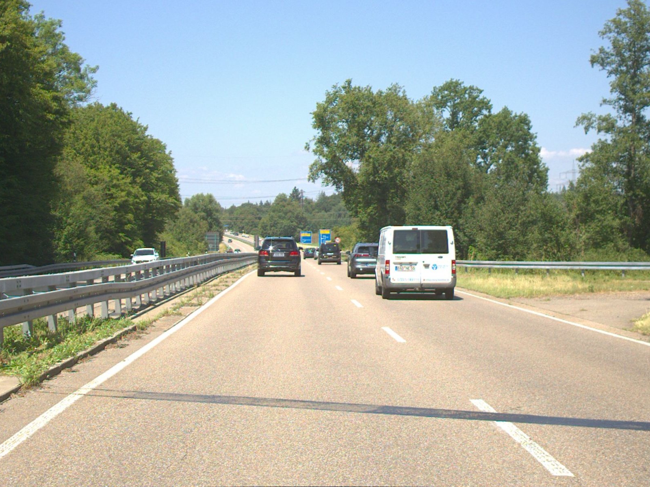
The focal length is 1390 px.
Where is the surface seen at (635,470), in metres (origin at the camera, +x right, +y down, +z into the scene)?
(2.03, 1.47, 9.10)

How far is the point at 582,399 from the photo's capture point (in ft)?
43.1

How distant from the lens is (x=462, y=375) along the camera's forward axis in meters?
15.6

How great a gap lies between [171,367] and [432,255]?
1987 centimetres

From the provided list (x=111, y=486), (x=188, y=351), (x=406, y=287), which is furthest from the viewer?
(x=406, y=287)

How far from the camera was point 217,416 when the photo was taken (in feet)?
38.4

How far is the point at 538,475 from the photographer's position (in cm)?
895

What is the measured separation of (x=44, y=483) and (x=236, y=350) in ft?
35.0

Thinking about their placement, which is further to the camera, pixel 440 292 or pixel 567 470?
pixel 440 292

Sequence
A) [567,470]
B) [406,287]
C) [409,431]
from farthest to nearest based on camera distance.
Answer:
[406,287] → [409,431] → [567,470]

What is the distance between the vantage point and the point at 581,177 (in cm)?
7424

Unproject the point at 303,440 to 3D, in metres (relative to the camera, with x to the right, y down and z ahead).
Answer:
(-0.16, 1.46, 10.38)

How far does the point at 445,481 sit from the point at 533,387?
234 inches

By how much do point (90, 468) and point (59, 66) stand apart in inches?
2787

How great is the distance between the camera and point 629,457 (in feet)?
31.9

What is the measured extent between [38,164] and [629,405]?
65.9 meters

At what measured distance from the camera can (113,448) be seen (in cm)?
992

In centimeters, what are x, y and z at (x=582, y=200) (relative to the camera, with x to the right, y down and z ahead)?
(1398, -232, 7572)

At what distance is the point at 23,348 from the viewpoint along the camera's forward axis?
16901 mm

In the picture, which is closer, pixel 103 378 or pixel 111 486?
pixel 111 486

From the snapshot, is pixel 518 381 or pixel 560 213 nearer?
pixel 518 381

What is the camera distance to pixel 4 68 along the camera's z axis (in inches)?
2625

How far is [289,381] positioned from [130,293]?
461 inches
